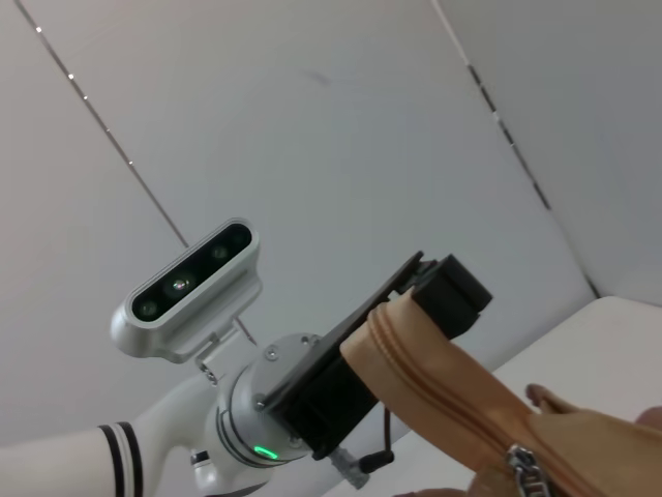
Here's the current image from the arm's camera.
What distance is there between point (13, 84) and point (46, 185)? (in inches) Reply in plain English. They're about 4 in apart.
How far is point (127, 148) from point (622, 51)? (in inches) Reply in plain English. I get 20 in.
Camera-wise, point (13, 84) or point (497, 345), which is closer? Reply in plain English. It's point (13, 84).
